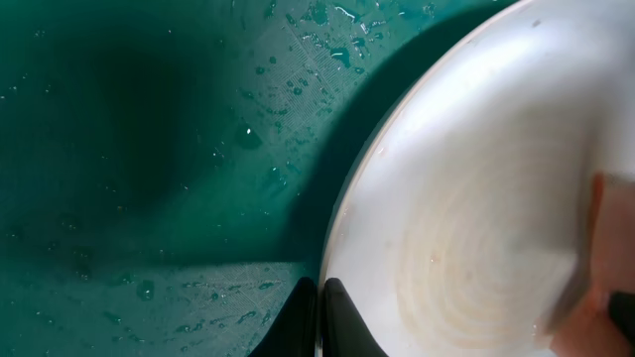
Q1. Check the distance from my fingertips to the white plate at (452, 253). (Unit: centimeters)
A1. About 6.0 cm

